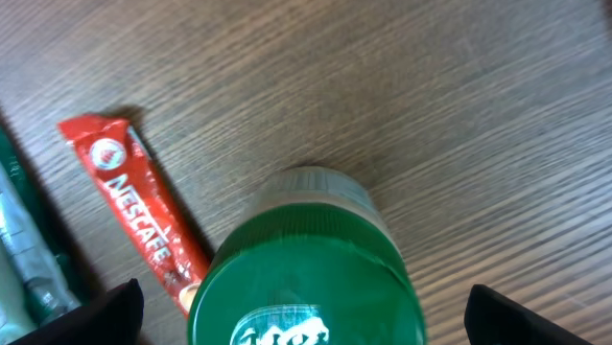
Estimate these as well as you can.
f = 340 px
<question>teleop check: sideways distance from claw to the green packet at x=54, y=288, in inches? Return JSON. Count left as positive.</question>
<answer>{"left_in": 5.0}</answer>
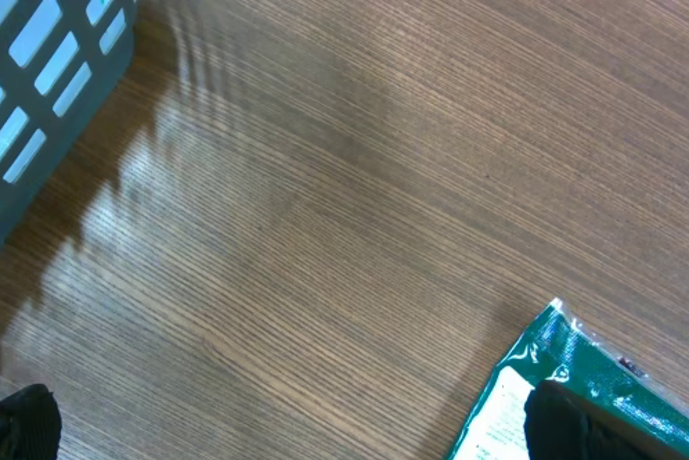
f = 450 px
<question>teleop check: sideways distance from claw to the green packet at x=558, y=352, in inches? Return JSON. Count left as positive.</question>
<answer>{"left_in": -5.8}</answer>
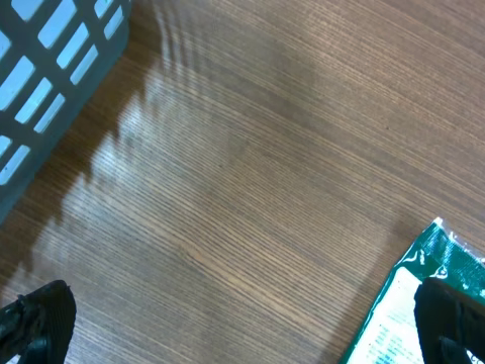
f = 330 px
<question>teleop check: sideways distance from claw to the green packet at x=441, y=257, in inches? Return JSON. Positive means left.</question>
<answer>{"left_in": -5.9}</answer>
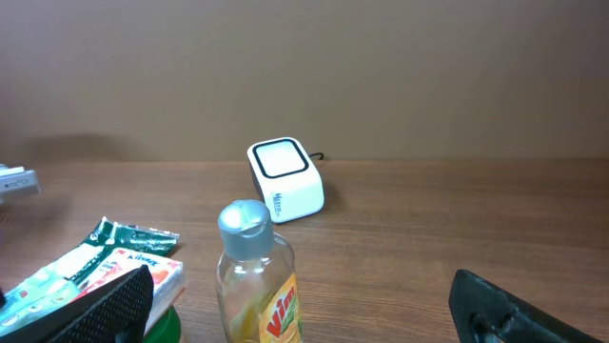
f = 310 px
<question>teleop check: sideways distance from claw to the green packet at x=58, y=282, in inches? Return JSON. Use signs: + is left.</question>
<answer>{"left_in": 10.5}</answer>
